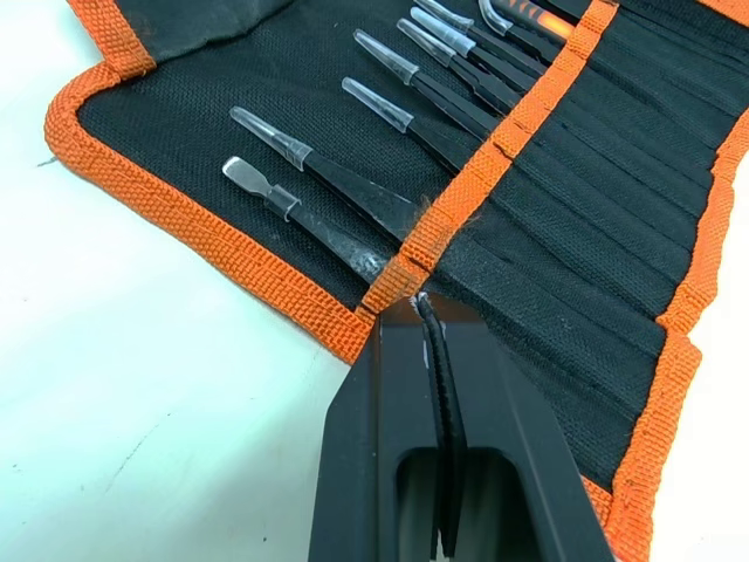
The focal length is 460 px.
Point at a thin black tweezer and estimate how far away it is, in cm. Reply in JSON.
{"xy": [474, 120], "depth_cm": 13.7}
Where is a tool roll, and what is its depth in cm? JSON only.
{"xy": [591, 201], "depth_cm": 13.6}
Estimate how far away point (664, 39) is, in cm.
18.0
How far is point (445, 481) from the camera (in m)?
0.061
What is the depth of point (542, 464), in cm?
5.7
